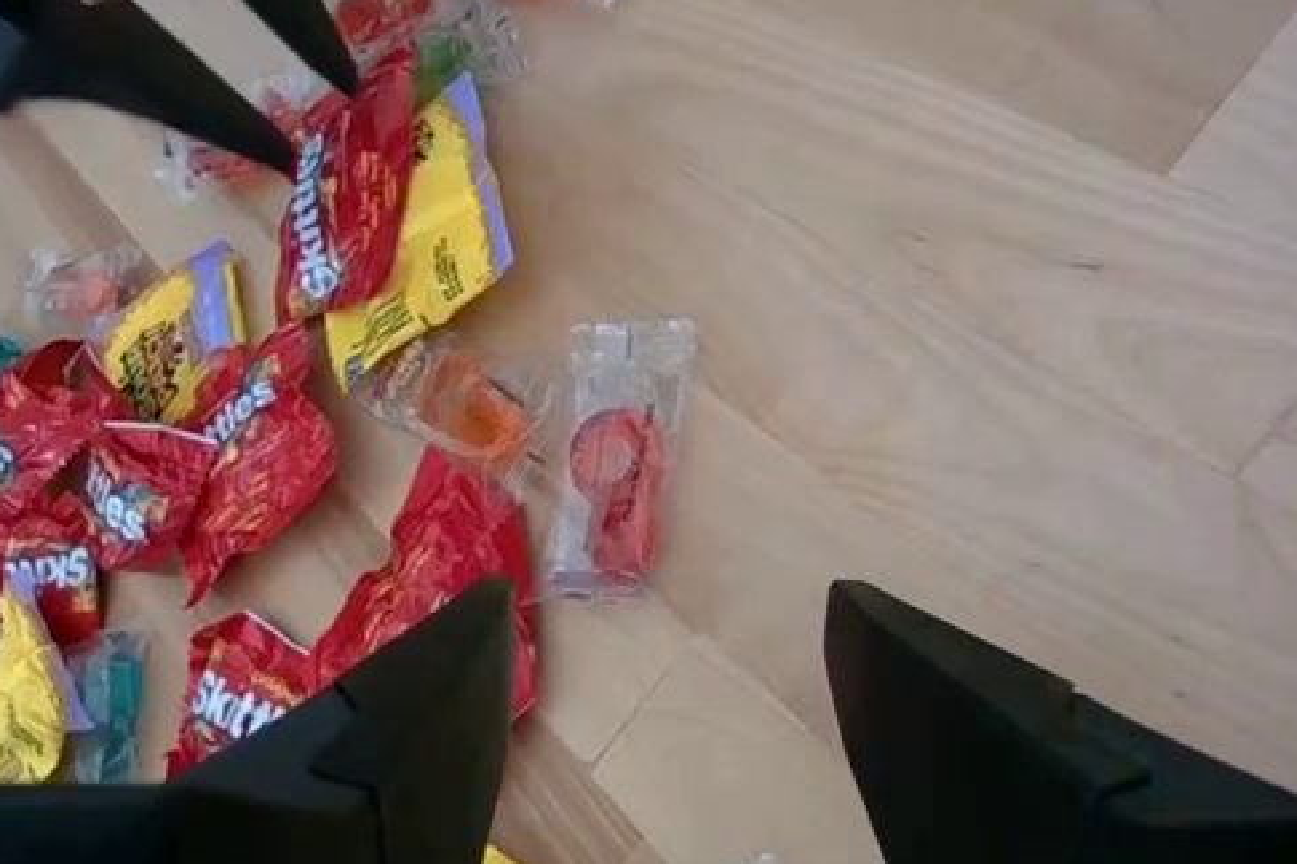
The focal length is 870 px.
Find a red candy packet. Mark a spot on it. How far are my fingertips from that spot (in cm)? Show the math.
Where the fingertips would meet: pixel (676, 605), depth ~ 10.9 cm
Red candy packet: pixel (338, 236), depth ~ 28.4 cm
Ahead = object depth - fingertip depth = 28.4 - 10.9 = 17.5 cm
Right of the fingertips ~ -9.4 cm
Down from the fingertips ~ -9.1 cm
Total distance = sqrt(ahead**2 + right**2 + down**2) = sqrt(17.5**2 + (-9.4)**2 + (-9.1)**2) = 21.8 cm
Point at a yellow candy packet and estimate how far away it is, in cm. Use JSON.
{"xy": [458, 250], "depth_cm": 25.6}
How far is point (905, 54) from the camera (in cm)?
21.5
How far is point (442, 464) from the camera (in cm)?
25.4
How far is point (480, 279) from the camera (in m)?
0.249
